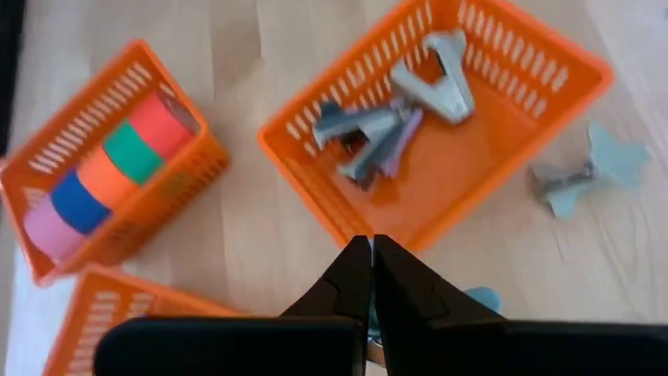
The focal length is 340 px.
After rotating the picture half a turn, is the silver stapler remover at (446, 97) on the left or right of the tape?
Left.
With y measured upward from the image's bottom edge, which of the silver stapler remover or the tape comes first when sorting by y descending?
The silver stapler remover.
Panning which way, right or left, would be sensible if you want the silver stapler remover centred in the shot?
Right.
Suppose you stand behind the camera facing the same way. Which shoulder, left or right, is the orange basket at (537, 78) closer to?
Right.
